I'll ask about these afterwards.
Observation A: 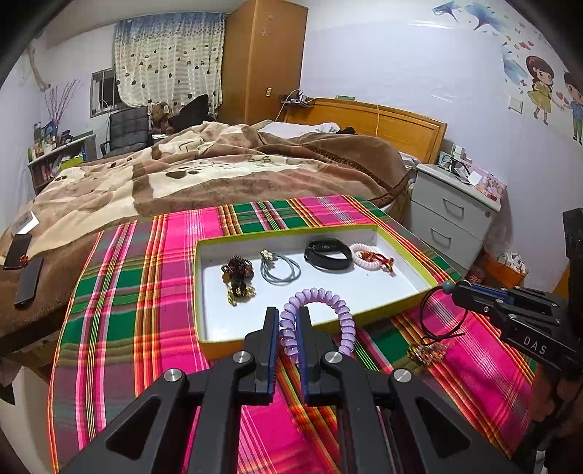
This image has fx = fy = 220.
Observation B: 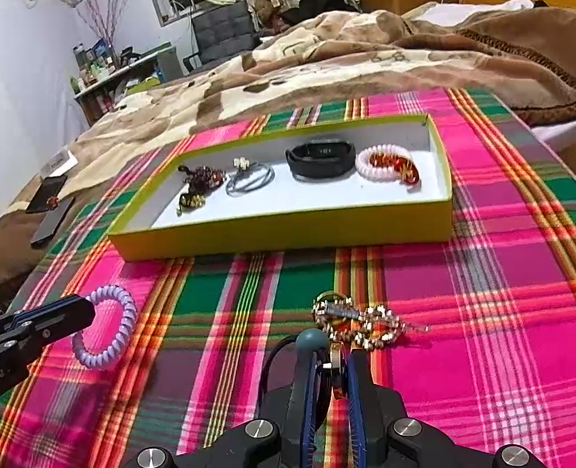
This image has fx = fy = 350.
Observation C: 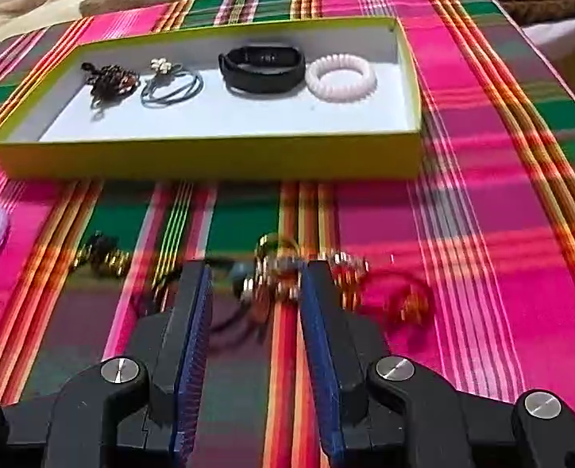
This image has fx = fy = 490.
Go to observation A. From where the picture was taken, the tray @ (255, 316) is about 8.8 in away.
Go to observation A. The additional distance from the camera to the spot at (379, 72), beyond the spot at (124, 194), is 21.0 in.
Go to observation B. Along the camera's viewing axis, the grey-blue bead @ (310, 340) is 4.7 in out.
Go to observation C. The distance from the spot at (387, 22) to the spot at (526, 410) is 13.1 in.
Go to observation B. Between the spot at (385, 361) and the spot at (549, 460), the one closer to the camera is the spot at (549, 460).
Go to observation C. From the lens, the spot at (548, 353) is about 7.3 in away.
